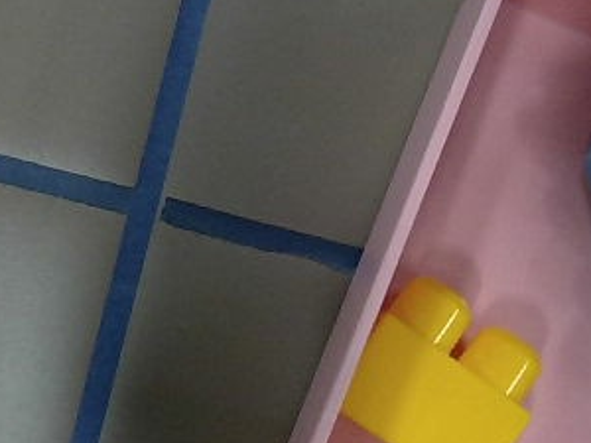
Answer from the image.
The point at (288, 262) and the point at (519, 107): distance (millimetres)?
110 mm

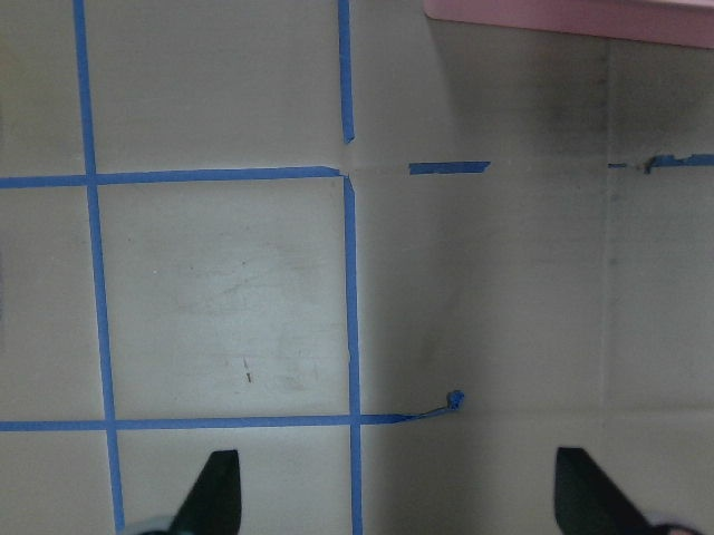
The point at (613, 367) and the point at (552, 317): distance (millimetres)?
78 mm

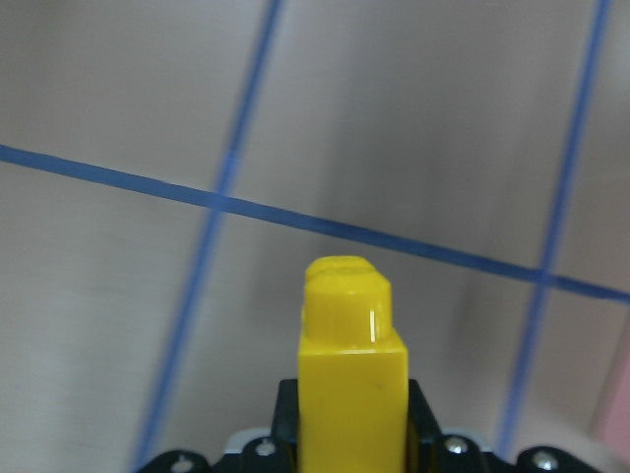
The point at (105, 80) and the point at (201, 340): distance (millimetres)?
176 mm

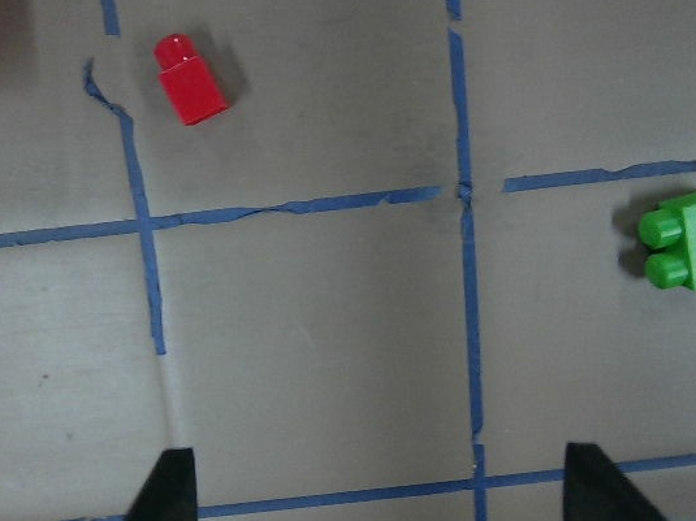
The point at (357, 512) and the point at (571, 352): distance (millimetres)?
216 mm

